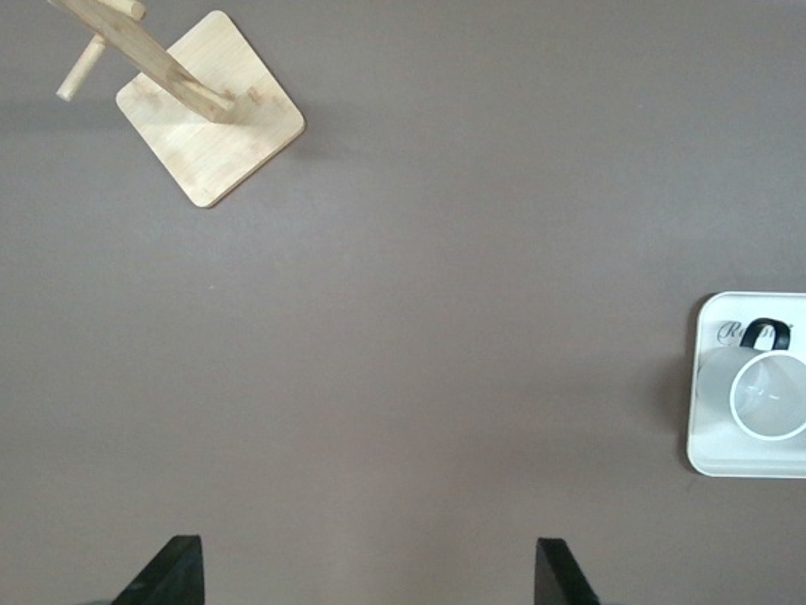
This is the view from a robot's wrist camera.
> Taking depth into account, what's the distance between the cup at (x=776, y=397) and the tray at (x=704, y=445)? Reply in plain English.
As the crow flies, the cup to the tray is 0.10 m.
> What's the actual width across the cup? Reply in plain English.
To fit around the cup, the fingers should spread 0.09 m.
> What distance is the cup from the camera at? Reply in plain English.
The depth of the cup is 0.65 m.
